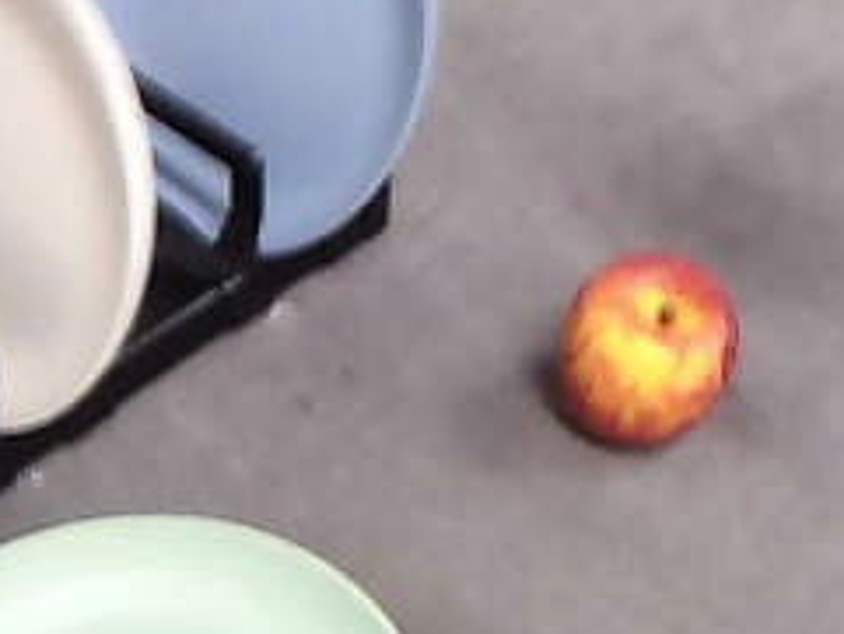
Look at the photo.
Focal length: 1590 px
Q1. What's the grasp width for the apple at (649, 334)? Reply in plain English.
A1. It's about 7.0 cm across.

